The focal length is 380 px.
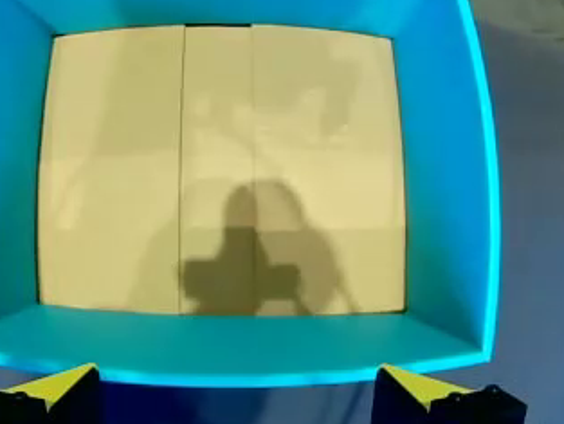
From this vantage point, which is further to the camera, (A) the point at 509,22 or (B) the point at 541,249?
(A) the point at 509,22

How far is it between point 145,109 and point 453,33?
0.274 metres

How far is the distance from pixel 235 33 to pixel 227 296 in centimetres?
25.1

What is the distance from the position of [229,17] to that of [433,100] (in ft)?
0.661

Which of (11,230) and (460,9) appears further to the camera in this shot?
(11,230)

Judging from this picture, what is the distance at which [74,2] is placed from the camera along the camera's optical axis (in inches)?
10.61

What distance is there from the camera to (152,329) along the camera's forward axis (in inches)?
10.88

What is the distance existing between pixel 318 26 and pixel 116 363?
342 mm

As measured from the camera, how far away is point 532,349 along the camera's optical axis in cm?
37.6

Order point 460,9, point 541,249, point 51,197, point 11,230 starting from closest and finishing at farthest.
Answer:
point 460,9 < point 11,230 < point 51,197 < point 541,249

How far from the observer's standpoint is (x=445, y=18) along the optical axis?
0.250 metres

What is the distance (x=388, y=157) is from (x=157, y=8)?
25.9cm

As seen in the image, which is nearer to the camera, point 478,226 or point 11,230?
point 478,226

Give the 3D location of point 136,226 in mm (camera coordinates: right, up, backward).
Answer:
(-131, -13, -325)

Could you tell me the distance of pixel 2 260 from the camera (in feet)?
0.824

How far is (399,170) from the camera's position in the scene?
0.357m

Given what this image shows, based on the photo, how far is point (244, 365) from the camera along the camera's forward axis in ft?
0.698

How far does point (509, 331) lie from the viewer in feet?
1.219

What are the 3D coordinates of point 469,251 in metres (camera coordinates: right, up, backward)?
(0.133, -0.026, -0.245)

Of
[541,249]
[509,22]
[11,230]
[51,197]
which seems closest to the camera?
[11,230]

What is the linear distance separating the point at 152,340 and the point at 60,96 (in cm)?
25.4

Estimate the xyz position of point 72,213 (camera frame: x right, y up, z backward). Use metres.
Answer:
(-0.194, 0.000, -0.318)

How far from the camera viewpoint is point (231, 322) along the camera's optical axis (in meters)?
0.312
